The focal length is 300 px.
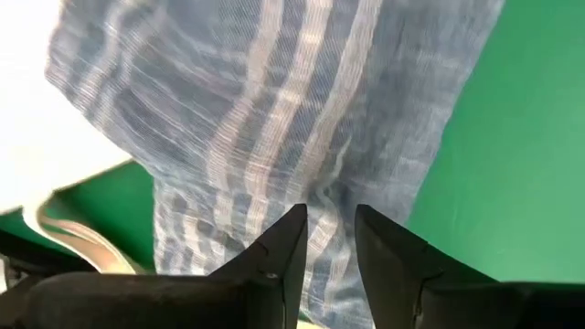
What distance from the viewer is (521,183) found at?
166mm

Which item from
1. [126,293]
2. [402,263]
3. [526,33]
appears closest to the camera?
[126,293]

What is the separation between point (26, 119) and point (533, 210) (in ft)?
1.032

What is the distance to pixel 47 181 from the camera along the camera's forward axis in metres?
0.197

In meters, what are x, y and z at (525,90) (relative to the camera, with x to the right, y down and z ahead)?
(0.118, -0.039, 0.150)

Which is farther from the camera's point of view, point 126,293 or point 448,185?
point 448,185

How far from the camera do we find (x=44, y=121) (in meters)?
0.184

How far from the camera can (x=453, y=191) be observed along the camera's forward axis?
0.170m

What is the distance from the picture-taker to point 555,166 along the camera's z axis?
16.1cm

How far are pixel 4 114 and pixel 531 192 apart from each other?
0.327 m

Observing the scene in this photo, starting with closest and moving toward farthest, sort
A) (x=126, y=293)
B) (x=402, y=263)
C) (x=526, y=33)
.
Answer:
(x=126, y=293) → (x=402, y=263) → (x=526, y=33)

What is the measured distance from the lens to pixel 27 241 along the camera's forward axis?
0.219 m

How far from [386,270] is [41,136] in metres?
0.223

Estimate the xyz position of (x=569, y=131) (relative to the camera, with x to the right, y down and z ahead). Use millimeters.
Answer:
(144, -19, 154)

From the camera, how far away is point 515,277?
180mm

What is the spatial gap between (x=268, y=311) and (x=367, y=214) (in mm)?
55

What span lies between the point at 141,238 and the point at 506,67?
24.2 cm

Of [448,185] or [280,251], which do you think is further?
[448,185]

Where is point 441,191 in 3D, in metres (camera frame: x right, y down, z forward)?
(0.084, 0.014, 0.170)

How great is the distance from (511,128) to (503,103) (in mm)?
15

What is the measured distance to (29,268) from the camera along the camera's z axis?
214mm

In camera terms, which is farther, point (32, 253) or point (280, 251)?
point (32, 253)

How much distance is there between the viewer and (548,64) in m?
0.145
